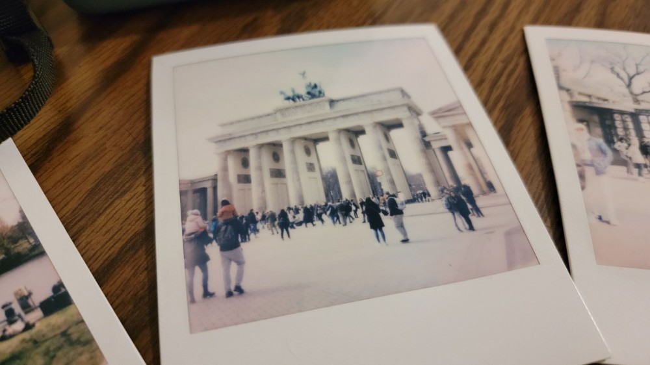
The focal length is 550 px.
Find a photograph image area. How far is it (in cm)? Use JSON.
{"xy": [332, 181], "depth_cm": 13.5}
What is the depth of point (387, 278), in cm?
12.4
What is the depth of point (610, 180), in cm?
13.5
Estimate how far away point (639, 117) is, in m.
0.145
